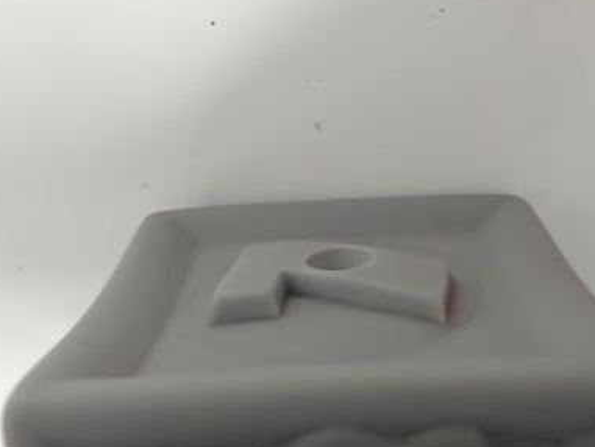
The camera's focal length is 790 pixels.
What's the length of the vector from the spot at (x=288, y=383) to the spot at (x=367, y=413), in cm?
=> Best guess: 0.8 centimetres.
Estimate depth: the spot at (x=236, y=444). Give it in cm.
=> Around 7.2 centimetres.
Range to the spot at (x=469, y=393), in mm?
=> Somewhere near 71 millimetres.
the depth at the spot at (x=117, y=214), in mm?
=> Its depth is about 122 millimetres.
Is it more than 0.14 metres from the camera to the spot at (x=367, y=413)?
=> no
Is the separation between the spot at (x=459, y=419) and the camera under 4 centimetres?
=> no
